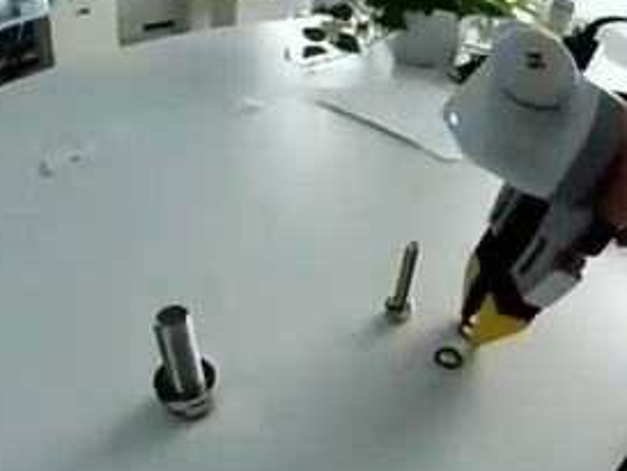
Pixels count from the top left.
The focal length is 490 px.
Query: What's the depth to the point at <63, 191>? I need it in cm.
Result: About 47.3 cm.
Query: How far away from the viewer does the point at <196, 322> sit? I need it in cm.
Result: About 32.2 cm.
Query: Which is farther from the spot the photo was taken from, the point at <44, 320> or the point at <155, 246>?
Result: The point at <155, 246>.
